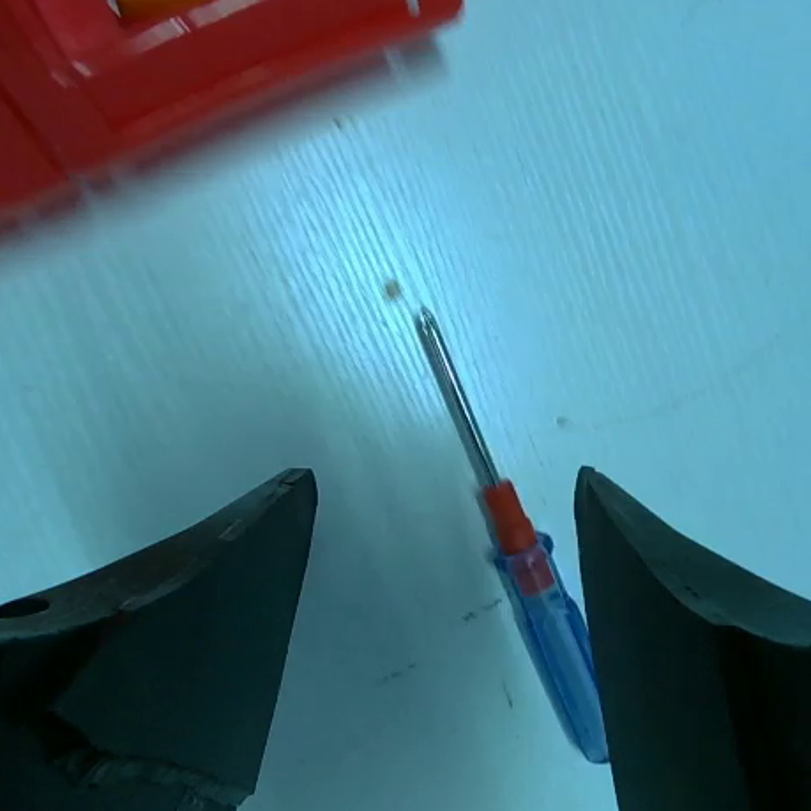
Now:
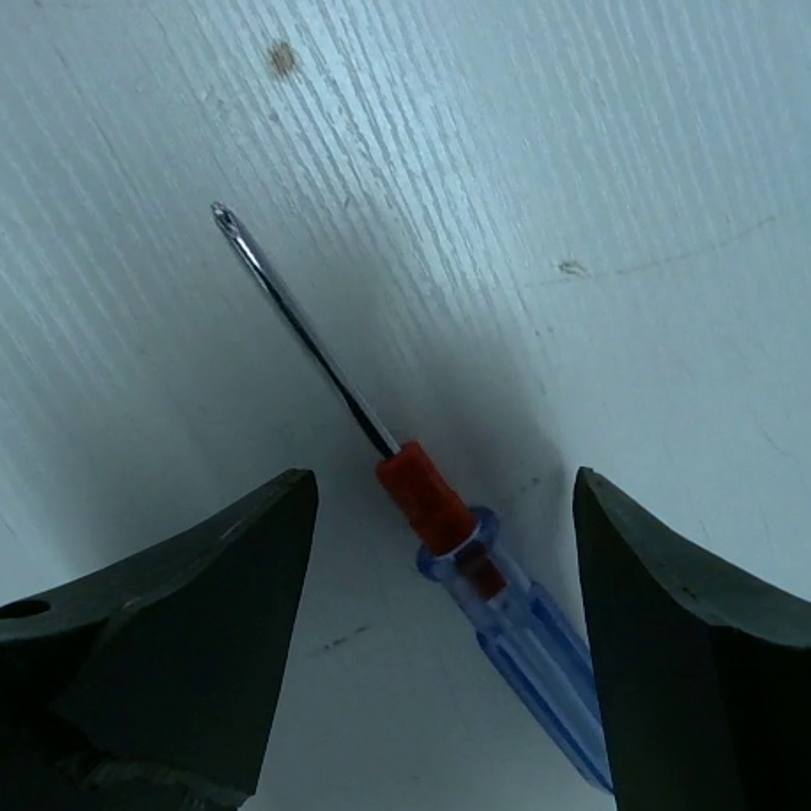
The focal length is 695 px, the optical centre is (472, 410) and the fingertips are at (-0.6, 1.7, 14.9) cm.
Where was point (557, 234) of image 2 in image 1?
[556, 401]
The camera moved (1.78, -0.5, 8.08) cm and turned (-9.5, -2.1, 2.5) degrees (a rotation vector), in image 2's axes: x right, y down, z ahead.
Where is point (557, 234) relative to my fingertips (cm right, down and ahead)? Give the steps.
Match in image 1: (556, 401)
Lens distortion: small
With the camera's turn undone = (556, 401) rotated by (9.5, 2.1, -2.5) degrees = (581, 280)
Disparity in y = 280 - 234 = 46 px
Pixels from centre = 280 - 410 = -130 px
Depth = (focal length * move down - pixels from centre * move ahead) / disparity = (695 * (-0.5) - (-130) * 8.08) / 46 = (-347.5 - (-1050.4)) / 46 = 702.9 / 46 = 15.3 cm
Right of the camera = (x - centre x) * depth / focal length = (557 - 472) * 15.3 / 695 = 1.9 cm
Down from the camera = (y - centre y) * depth / focal length = (234 - 410) * 15.3 / 695 = -3.9 cm
Offset = (right, down, depth) - fingertips = (1.9, -3.9, 15.3) - (-0.6, 1.7, 14.9) = (2.5, -5.6, 0.4) cm
Between the fingers? no
